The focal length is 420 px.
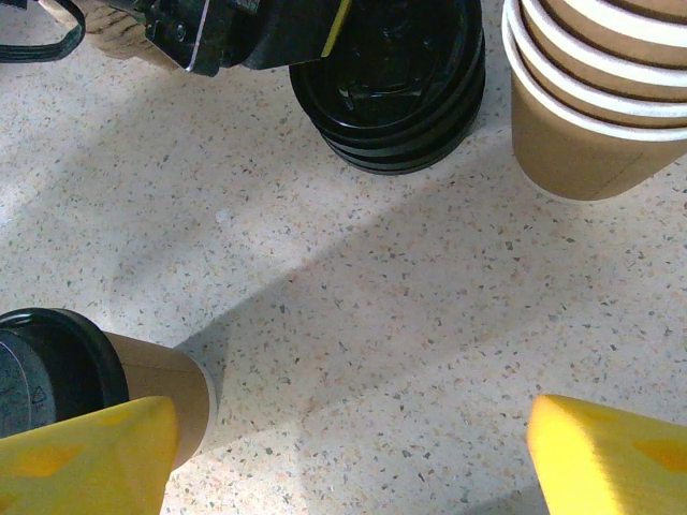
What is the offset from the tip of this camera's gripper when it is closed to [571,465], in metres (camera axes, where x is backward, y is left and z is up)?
(0.016, -0.041, -0.003)

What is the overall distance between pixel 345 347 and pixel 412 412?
46 millimetres

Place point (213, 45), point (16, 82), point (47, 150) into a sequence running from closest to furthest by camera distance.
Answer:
point (213, 45) → point (47, 150) → point (16, 82)

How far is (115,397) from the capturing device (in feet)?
0.484

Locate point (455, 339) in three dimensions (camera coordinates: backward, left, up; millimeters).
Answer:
(-206, -54, -38)

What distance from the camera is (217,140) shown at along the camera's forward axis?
27.3cm

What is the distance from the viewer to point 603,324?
191 mm

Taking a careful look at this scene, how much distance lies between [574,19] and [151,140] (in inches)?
10.50

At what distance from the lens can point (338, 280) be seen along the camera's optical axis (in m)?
0.229

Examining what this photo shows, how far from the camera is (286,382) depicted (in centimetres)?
22.3

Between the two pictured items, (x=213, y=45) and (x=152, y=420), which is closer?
(x=152, y=420)

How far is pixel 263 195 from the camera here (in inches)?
9.99

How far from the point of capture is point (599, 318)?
192 mm

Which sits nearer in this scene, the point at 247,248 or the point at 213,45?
the point at 213,45

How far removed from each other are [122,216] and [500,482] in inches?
10.60

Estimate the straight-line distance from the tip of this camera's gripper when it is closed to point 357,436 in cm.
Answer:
12.6

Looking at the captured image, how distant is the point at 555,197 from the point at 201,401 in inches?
8.04

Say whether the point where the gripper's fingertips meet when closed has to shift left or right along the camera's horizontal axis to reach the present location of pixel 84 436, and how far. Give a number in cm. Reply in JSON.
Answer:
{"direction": "left", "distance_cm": 4.7}

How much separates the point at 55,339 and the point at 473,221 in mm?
190

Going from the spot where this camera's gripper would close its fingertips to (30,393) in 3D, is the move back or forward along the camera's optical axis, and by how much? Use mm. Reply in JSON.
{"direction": "forward", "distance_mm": 46}

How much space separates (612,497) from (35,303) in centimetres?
33.0

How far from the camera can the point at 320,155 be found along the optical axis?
0.819 ft

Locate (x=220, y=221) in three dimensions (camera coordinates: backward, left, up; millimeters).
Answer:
(-258, 76, 25)

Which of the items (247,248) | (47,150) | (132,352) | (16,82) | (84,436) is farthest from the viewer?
(16,82)

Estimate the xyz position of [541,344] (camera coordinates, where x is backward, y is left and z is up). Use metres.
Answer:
(-0.196, -0.092, -0.039)

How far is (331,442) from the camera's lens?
8.27 inches
